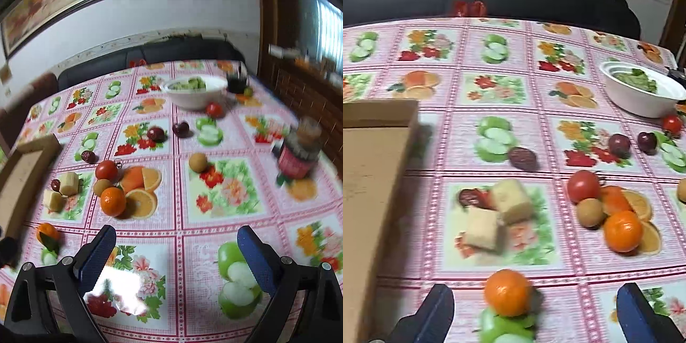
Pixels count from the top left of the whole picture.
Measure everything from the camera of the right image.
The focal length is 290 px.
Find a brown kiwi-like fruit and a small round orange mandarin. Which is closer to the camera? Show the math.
Brown kiwi-like fruit: pixel (590, 212), depth ~ 25.4 cm
Small round orange mandarin: pixel (508, 292), depth ~ 18.1 cm
Comparison: 18.1 < 25.4
Closer: small round orange mandarin
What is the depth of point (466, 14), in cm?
107.9
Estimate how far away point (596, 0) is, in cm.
123.8
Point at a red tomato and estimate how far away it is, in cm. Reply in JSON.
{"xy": [583, 185], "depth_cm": 26.8}
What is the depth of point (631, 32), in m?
1.369
